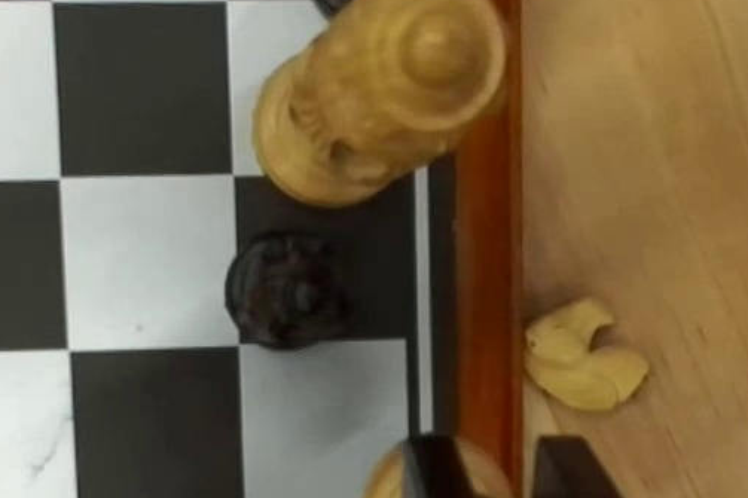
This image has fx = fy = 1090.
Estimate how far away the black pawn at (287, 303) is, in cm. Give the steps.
Physical size ≈ 2.2 cm
Edges: (267, 233), (300, 346)
Apparent size = √((300 - 267)² + (346 - 233)²) = 118 px
Depth = focal length · physical size / apparent size = 1090 · 2.2 / 118 = 20.3 cm
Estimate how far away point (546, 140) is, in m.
0.28
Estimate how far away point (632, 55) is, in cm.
28.0
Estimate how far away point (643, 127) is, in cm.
28.2
